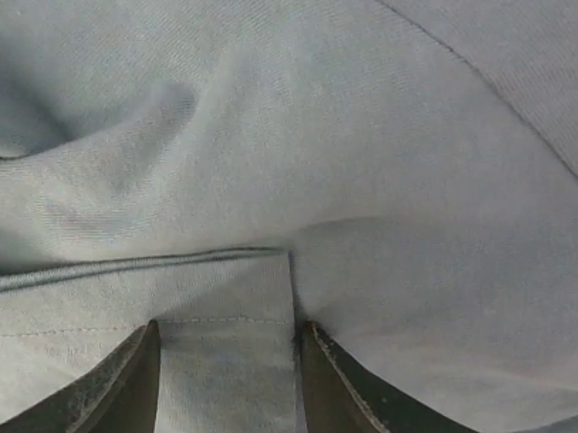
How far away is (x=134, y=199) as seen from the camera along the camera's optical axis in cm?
13.5

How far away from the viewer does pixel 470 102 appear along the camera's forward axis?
0.130 meters

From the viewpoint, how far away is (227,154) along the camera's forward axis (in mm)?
130

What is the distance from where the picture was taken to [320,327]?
5.70 inches

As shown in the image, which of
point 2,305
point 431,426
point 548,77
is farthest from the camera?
point 2,305

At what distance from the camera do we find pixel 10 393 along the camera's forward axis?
181mm

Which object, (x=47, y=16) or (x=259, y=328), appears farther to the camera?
(x=259, y=328)

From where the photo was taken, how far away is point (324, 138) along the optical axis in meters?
0.129

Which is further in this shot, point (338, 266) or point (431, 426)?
point (338, 266)

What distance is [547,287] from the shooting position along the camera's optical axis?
14.9 centimetres

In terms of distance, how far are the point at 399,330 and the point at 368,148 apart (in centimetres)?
5.2

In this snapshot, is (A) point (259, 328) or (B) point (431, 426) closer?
(B) point (431, 426)

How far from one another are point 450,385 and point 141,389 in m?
0.096

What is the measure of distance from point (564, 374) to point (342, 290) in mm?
69

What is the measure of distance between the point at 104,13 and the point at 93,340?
0.288ft

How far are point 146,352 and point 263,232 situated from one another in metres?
0.041

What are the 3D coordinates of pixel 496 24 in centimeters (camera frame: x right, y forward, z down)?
(4.3, 12.5, -4.0)

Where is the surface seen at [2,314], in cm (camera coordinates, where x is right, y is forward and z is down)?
(-8.3, 15.1, 2.8)

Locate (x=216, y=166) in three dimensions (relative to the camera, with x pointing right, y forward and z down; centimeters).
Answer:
(-1.7, 13.1, -1.2)

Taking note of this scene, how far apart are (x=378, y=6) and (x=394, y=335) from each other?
8.3 cm

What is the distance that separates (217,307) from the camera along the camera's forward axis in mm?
149

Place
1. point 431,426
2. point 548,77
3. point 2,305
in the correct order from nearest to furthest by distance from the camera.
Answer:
point 431,426
point 548,77
point 2,305

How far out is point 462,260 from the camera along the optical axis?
0.474 feet
